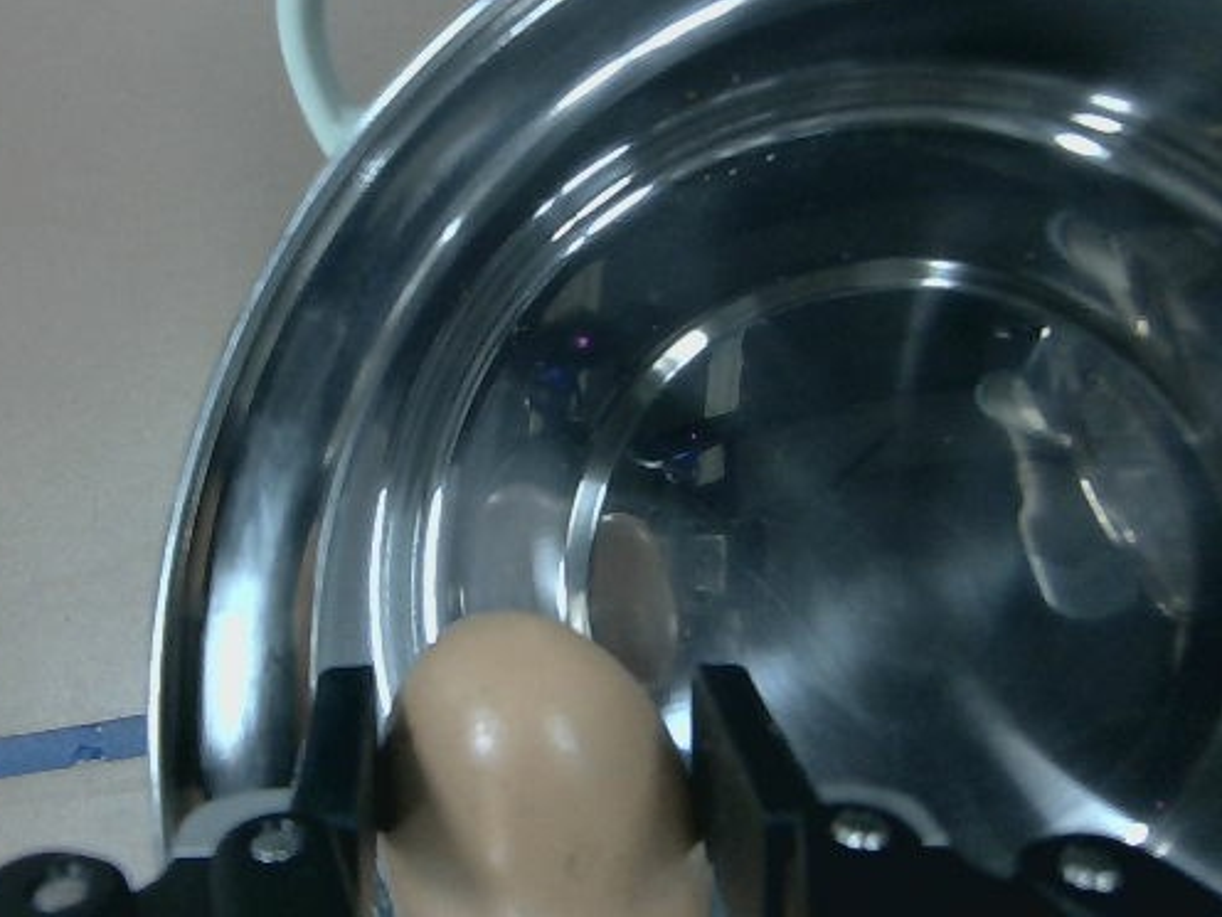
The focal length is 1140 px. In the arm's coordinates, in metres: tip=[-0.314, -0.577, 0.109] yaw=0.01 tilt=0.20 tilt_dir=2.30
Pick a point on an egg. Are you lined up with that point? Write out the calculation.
Egg: pixel (530, 767)
Spot straight below the gripper: (542, 677)
Gap right in the image ~ -0.002 m
Gap up in the image ~ -0.011 m
Image right, in the arm's axes = (cos(yaw), sin(yaw)) = (cos(0.01), sin(0.01)) = (1.000, 0.010)
Image up, in the arm's axes = (-sin(yaw), cos(yaw)) = (-0.010, 1.000)
Move = gap right * image right + gap up * image up = -0.002 * (1.000, 0.010) + (-0.011) * (-0.010, 1.000) = (-0.002, -0.011) m
Target = tip + move = (-0.314, -0.577) + (-0.002, -0.011) = (-0.316, -0.588) m
Distance to move = sqrt((-0.002)**2 + (-0.011)**2) = 0.011 m
Lined up (within 0.02 m)? 0.011 < 0.02, so yes
